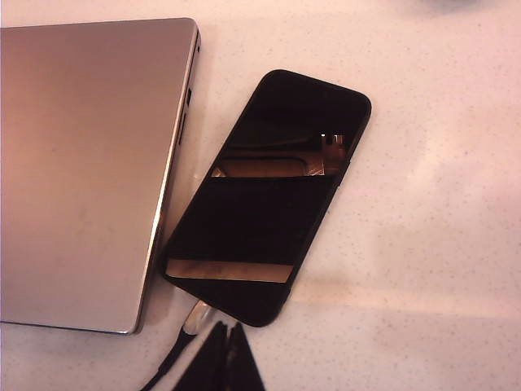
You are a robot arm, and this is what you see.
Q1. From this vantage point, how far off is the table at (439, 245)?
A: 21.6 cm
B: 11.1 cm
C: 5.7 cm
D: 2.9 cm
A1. A

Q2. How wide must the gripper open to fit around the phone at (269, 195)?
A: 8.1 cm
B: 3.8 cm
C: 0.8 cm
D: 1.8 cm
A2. A

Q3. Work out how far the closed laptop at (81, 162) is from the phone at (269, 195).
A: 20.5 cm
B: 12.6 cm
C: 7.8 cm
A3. B

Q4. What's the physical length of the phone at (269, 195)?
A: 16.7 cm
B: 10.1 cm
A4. A

